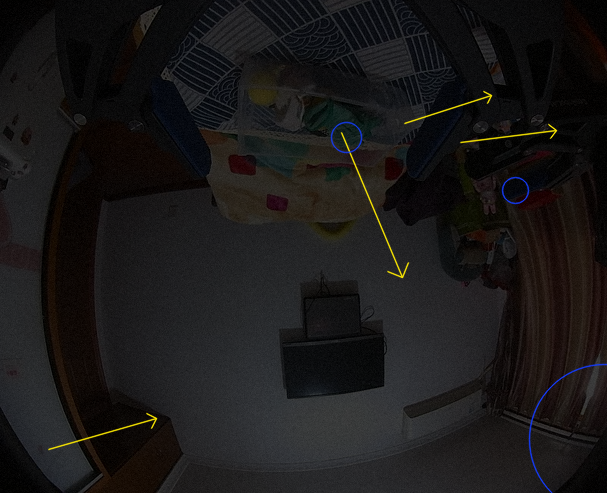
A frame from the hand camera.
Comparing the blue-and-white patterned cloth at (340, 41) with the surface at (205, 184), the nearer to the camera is the blue-and-white patterned cloth at (340, 41).
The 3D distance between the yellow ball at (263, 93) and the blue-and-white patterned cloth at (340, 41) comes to 0.13 m.
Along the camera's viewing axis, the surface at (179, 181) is 1.71 m out.
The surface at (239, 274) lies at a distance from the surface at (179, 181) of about 0.95 m.
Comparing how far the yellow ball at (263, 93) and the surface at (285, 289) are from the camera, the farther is the surface at (285, 289).
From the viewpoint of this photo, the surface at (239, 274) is 1.61 m away.
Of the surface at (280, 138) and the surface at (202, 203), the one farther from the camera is the surface at (202, 203).
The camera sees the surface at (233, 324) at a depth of 1.53 m.
